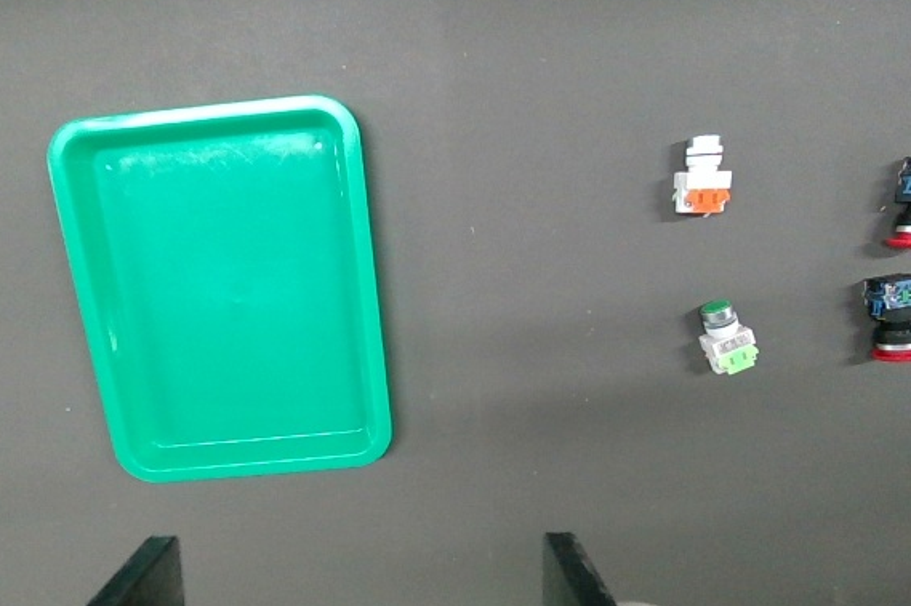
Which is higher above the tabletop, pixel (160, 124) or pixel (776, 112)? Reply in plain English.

It's pixel (160, 124).

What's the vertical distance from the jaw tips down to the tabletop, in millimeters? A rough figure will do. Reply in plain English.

The drop is 418 millimeters.

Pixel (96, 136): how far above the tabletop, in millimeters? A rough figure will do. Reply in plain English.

It's 20 millimeters up.

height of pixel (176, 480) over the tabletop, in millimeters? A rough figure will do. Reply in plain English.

Its height is 23 millimeters.

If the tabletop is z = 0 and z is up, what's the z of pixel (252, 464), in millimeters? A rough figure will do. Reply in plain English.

It's 24 millimeters up.

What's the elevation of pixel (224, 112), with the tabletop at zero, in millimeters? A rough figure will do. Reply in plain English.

It's 23 millimeters up.

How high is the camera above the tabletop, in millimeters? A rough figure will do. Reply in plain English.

It's 560 millimeters up.

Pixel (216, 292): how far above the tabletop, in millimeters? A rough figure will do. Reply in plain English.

Its height is 0 millimeters.

